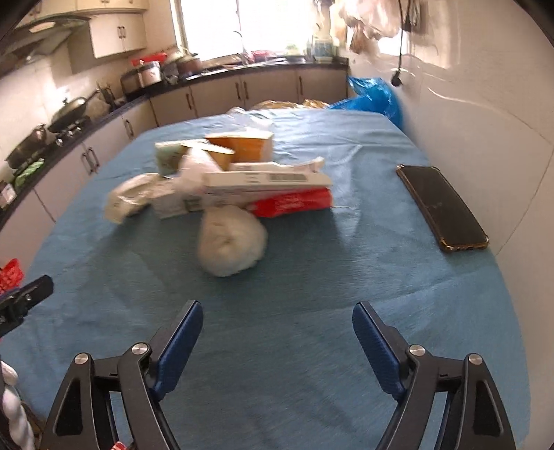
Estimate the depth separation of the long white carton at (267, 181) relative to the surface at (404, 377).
Relative to the surface at (404, 377), the long white carton at (267, 181) is further back by 12.5 cm.
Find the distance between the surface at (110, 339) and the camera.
From where the picture was taken, the surface at (110, 339) is about 14.2 cm away.
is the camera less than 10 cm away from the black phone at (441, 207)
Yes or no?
No
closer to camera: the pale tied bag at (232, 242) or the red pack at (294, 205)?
In the comparison between the pale tied bag at (232, 242) and the red pack at (294, 205), the closer to the camera is the pale tied bag.
